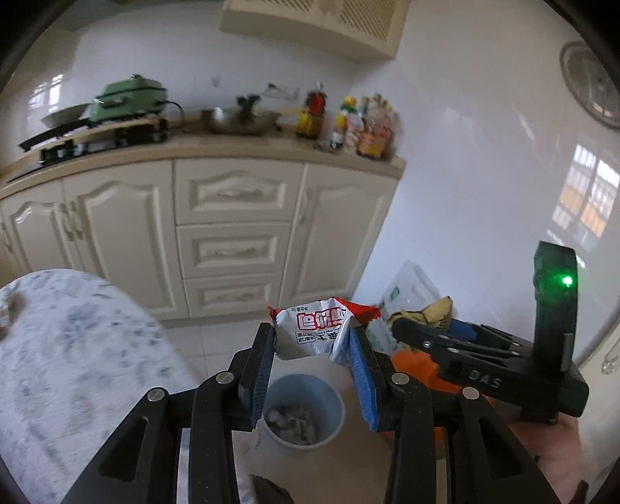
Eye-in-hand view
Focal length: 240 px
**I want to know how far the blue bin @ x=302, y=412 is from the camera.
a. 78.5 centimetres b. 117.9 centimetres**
a.

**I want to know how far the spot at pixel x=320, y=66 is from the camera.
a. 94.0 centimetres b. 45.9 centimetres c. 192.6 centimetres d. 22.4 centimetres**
a.

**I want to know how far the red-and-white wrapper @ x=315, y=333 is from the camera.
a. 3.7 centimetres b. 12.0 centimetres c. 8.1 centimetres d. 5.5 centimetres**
b.

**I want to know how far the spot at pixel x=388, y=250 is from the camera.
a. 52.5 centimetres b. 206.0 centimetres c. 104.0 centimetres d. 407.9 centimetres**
c.

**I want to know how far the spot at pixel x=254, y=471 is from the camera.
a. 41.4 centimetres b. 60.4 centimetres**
b.

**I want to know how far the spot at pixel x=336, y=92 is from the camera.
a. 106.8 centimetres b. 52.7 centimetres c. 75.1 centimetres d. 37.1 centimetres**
a.

